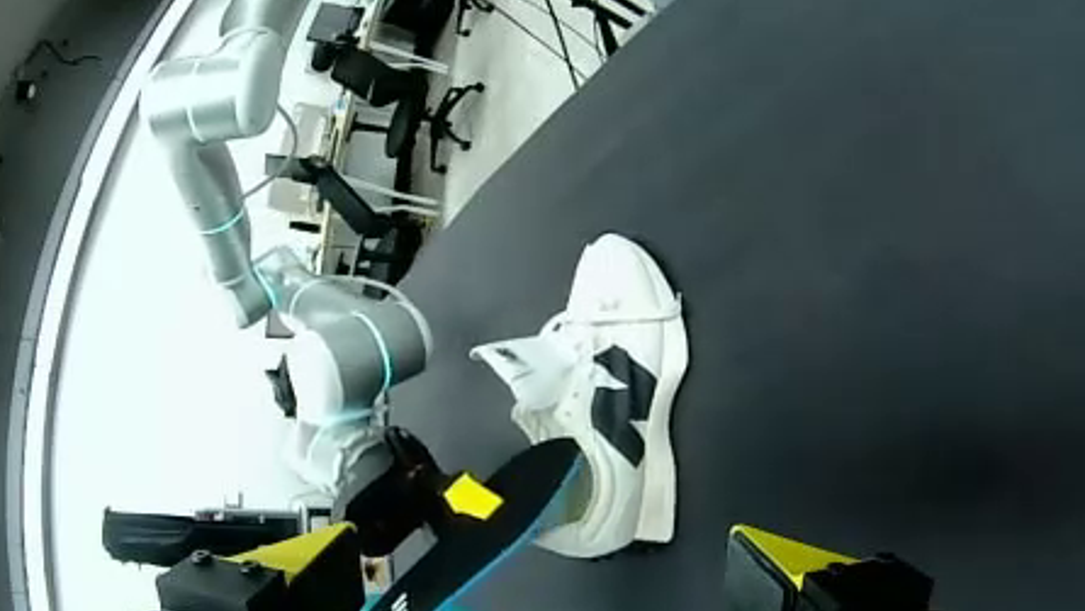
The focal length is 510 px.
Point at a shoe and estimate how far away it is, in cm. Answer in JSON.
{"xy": [594, 383], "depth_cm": 40.7}
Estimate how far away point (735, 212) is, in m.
0.404
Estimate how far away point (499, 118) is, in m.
2.716
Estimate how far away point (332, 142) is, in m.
3.475
